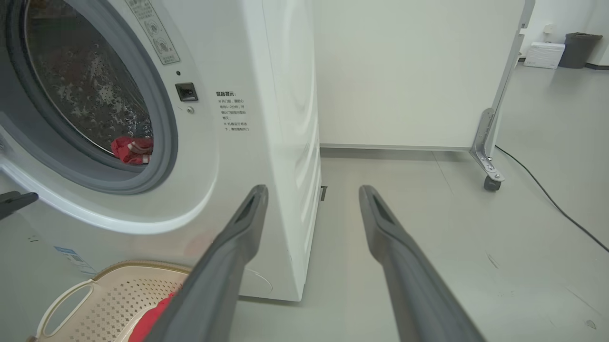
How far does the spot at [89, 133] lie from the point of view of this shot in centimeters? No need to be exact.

Approximately 46cm.

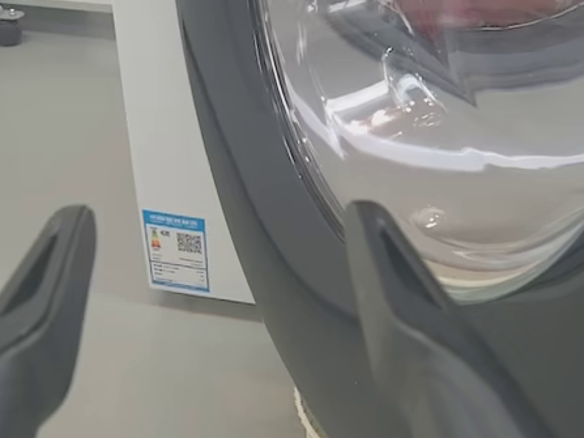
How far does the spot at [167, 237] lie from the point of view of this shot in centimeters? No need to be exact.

Approximately 63cm.

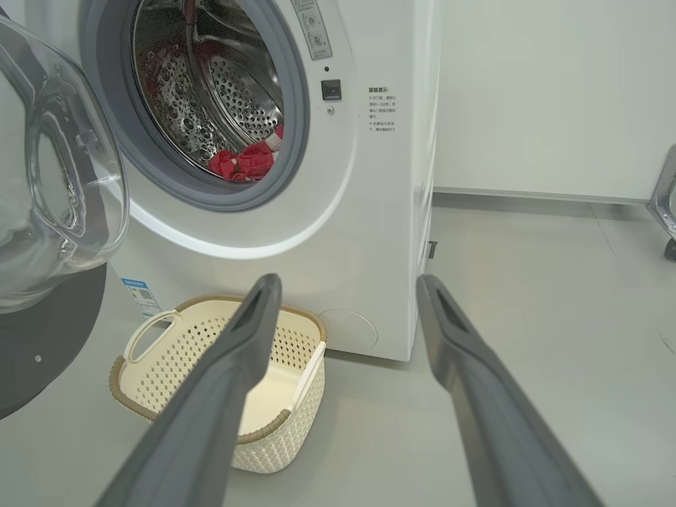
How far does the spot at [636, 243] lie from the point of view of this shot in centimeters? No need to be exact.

Approximately 90cm.

